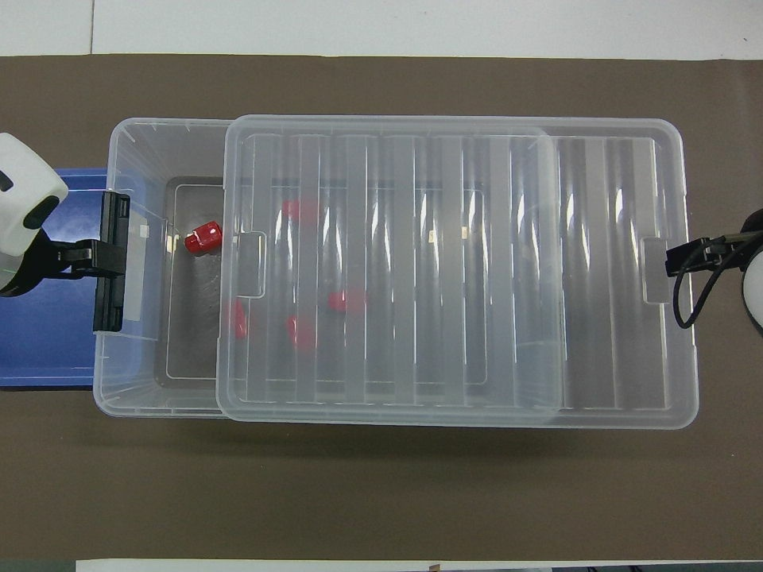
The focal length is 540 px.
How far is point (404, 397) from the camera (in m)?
0.665
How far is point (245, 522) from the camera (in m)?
0.815
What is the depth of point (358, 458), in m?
0.831
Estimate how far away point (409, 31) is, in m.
0.907
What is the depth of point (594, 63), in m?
0.894
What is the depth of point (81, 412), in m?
0.829
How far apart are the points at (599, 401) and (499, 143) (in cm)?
34.2
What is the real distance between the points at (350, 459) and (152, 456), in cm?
30.1
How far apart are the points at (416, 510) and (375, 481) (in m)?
0.074
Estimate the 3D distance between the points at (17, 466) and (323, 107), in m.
0.731
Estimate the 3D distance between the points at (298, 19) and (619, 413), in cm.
76.4
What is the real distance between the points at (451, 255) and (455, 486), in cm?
36.8
